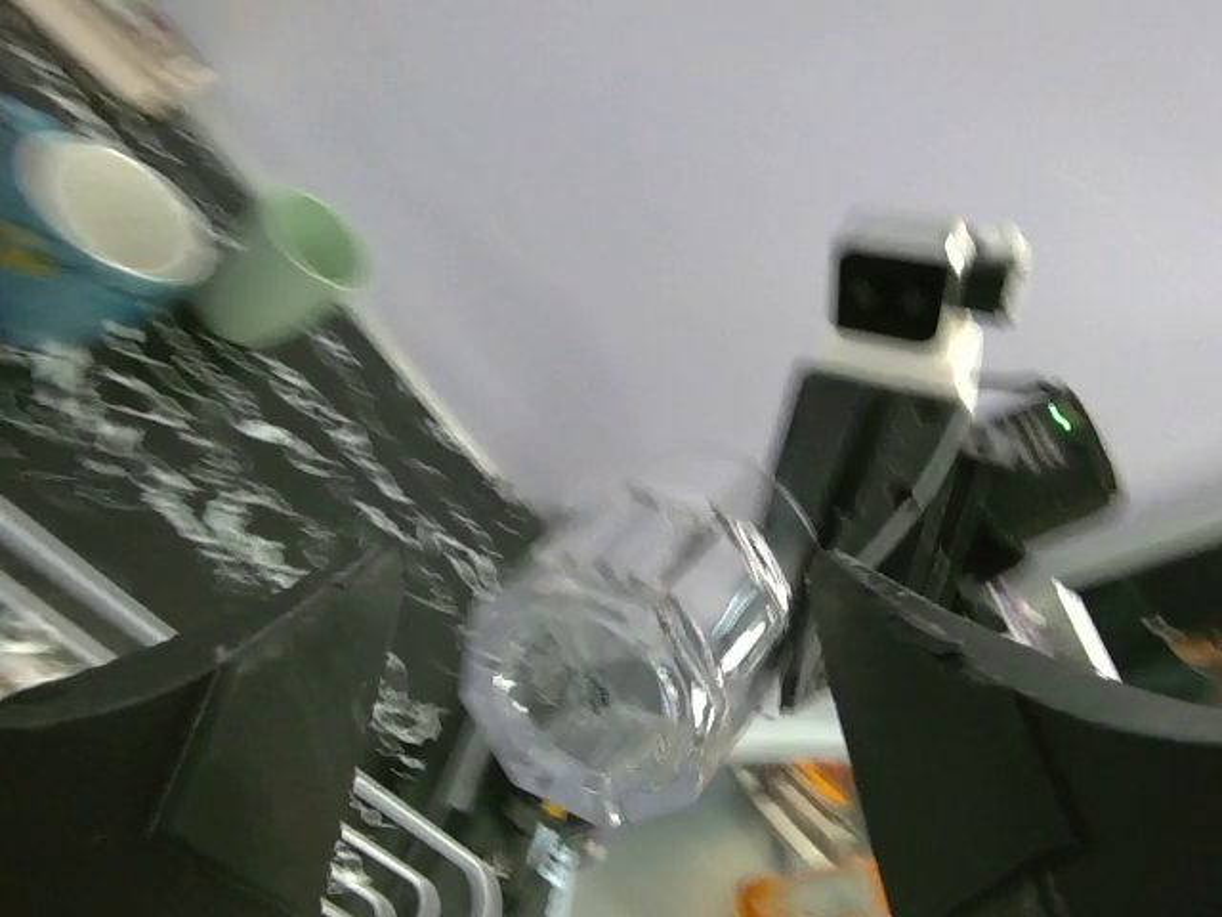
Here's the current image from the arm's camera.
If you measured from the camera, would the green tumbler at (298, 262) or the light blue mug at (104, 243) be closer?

the light blue mug

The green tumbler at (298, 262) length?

11.8 centimeters

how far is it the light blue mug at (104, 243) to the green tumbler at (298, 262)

12.0 centimeters

